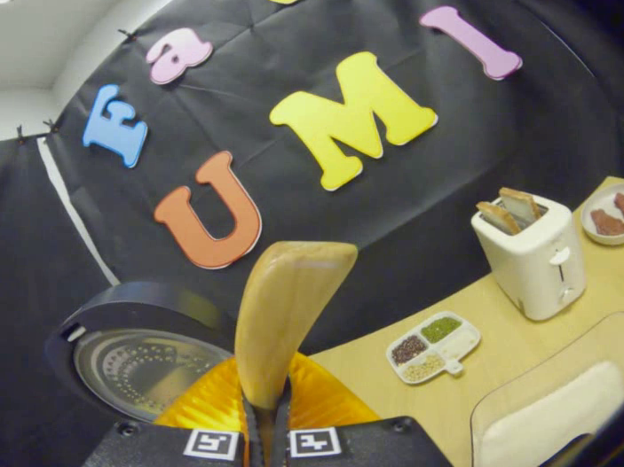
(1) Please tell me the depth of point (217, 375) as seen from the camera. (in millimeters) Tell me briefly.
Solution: Point (217, 375) lies at roughly 105 millimeters from the camera.
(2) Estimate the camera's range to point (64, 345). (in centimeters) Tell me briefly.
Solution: The estimated depth of point (64, 345) from the camera is 22.4 centimeters.
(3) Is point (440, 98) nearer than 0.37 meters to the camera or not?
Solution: No.
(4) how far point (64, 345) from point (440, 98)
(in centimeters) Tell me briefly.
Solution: Measured point to point, point (64, 345) and point (440, 98) are 93.7 centimeters apart.
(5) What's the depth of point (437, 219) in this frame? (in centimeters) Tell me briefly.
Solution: From where the picture was taken, point (437, 219) is about 67.7 centimeters away.
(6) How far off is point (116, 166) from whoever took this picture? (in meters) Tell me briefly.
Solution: The camera sees point (116, 166) at a depth of 0.739 meters.
